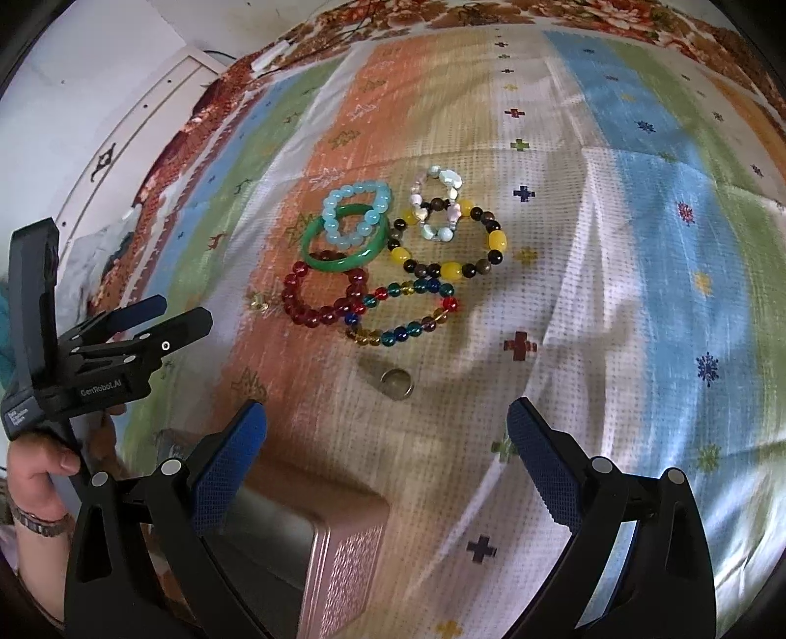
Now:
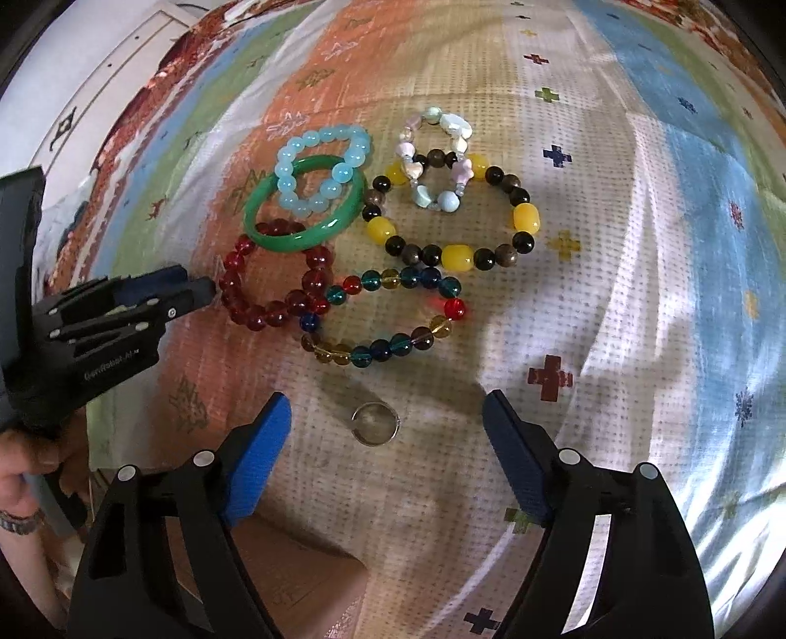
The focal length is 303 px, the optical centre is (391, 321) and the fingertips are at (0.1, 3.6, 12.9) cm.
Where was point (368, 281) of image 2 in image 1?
[392, 290]
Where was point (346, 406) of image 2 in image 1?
[376, 375]
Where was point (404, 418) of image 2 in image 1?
[417, 380]
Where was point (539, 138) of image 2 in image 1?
[511, 182]
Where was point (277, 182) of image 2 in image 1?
[323, 224]
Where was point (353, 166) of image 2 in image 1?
[379, 212]
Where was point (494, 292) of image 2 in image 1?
[477, 291]
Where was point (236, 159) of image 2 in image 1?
[285, 204]
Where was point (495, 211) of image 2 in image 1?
[477, 238]
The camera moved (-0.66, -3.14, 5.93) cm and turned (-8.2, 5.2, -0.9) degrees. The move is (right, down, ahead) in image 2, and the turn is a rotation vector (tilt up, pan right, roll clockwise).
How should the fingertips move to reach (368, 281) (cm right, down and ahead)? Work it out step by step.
In image 1: (392, 290)
Lens distortion: small
With the camera's turn undone = (392, 290) rotated by (8.2, -5.2, 0.9) degrees = (365, 245)
Disparity in y = 245 − 281 = -36 px
Pixels from centre = 245 − 321 = -76 px
Depth = (focal length × move down − pixels from centre × move ahead) / disparity = (303 × (-3.14) − (-76) × 5.93) / (-36) = (-951.42 − (-450.68)) / (-36) = -500.74 / (-36) = 13.9 cm
Right of the camera = (x − centre x) × depth / focal length = (368 − 391) × 13.9 / 303 = -1.1 cm
Down from the camera = (y − centre y) × depth / focal length = (281 − 321) × 13.9 / 303 = -1.8 cm
Offset = (right, down, depth) − fingertips = (-1.1, -1.8, 13.9) − (0.1, 3.6, 12.9) = (-1.2, -5.4, 1.0) cm
Is that point where the fingertips would close? no
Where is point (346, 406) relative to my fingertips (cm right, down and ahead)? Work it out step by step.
In image 1: (376, 375)
Lens distortion: small
With the camera's turn undone = (376, 375) rotated by (8.2, -5.2, 0.9) degrees = (348, 331)
Disparity in y = 331 − 406 = -75 px
Pixels from centre = 331 − 321 = 10 px
Depth = (focal length × move down − pixels from centre × move ahead) / disparity = (303 × (-3.14) − 10 × 5.93) / (-75) = (-951.42 − 59.3) / (-75) = -1010.72 / (-75) = 13.5 cm
Right of the camera = (x − centre x) × depth / focal length = (346 − 391) × 13.5 / 303 = -2.0 cm
Down from the camera = (y − centre y) × depth / focal length = (406 − 321) × 13.5 / 303 = 3.8 cm
Offset = (right, down, depth) − fingertips = (-2.0, 3.8, 13.5) − (0.1, 3.6, 12.9) = (-2.1, 0.2, 0.6) cm
Is that point where the fingertips would close? maybe
